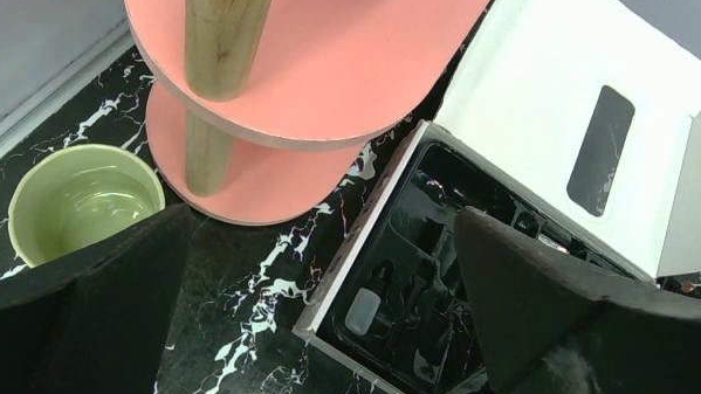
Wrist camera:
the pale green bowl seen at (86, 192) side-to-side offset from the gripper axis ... Left by 17.8 cm.
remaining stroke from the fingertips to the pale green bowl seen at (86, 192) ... 11.6 cm.
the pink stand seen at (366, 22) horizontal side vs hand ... Right.
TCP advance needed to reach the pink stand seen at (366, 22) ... 13.8 cm.
